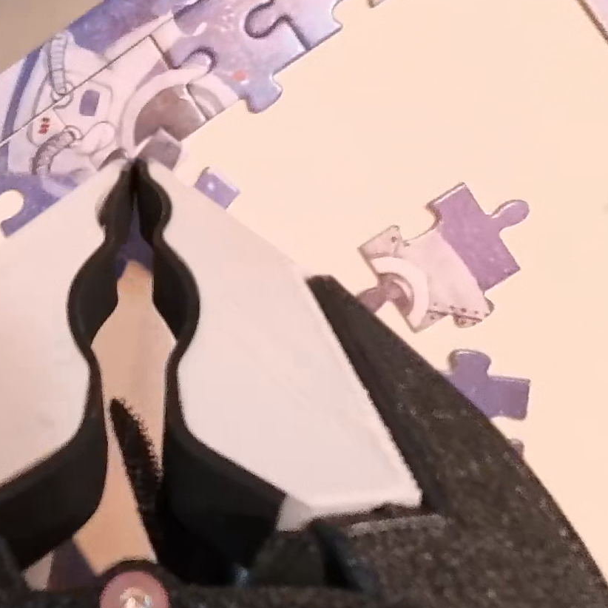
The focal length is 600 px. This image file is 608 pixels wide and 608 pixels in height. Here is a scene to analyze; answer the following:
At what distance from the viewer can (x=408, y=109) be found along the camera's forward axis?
0.163 metres

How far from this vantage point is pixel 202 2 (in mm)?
147

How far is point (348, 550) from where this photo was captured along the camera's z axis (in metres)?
0.067

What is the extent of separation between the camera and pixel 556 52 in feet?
0.554

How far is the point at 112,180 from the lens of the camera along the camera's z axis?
114 millimetres

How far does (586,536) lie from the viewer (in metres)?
0.189

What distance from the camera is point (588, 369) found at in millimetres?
183

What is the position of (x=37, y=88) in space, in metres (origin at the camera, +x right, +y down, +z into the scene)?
(-0.071, -0.058, 0.140)

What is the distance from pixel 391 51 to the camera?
0.524 ft

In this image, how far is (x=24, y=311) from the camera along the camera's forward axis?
0.268ft
